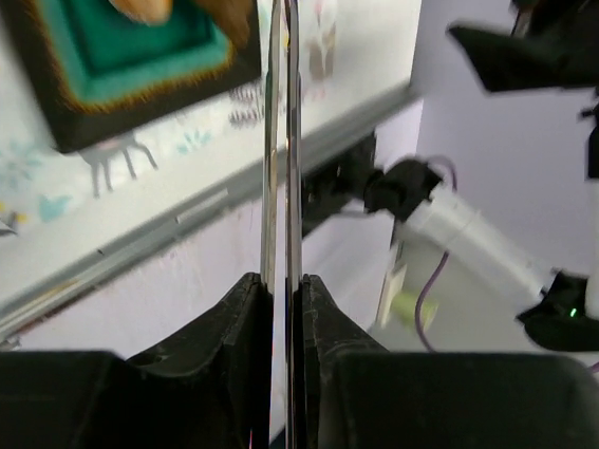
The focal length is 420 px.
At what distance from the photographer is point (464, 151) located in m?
0.82

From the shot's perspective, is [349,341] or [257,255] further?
[257,255]

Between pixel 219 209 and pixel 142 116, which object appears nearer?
pixel 142 116

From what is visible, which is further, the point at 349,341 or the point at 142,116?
the point at 142,116

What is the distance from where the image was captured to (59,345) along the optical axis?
36.9cm

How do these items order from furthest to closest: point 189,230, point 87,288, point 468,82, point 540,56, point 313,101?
point 468,82, point 313,101, point 189,230, point 87,288, point 540,56

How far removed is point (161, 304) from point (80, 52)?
0.27 metres

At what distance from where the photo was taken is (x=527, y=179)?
0.77 meters

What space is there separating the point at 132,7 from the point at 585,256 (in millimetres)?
837

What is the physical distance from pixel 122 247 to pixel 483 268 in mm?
445

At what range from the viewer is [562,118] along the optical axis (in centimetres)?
69.1

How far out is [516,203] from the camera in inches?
31.61

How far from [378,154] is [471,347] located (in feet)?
2.03

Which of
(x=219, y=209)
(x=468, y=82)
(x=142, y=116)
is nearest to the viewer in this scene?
(x=142, y=116)

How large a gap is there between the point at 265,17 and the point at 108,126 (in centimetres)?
20.7

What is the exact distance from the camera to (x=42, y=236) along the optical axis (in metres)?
0.33

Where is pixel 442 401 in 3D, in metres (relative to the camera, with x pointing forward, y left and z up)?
(0.031, -0.011, -0.013)

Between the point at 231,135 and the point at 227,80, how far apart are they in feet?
0.23

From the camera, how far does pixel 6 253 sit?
307 millimetres

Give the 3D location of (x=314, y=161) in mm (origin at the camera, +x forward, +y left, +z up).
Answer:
(593, -21, 90)

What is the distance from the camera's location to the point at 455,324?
1.07 metres

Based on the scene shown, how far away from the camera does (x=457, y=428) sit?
0.097 ft

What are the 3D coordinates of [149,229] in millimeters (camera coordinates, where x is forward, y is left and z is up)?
(409, 148, -5)
